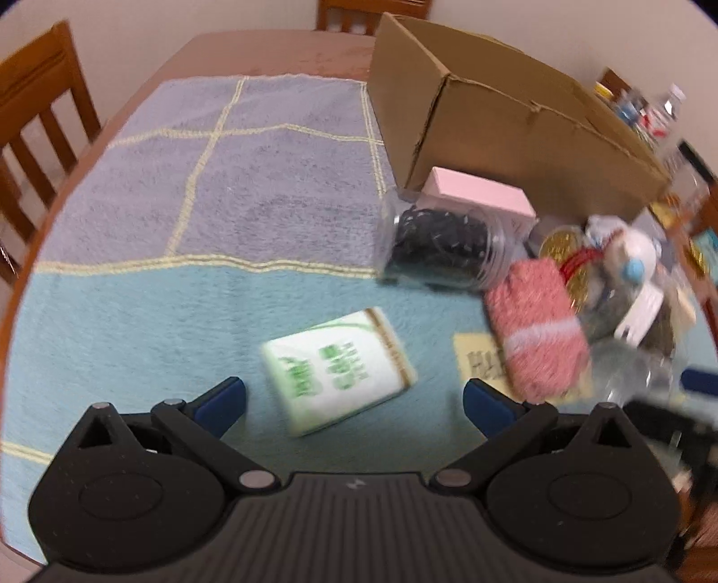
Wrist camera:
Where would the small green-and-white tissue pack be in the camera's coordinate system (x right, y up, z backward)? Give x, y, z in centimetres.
(-1.1, -3.1, -14.8)
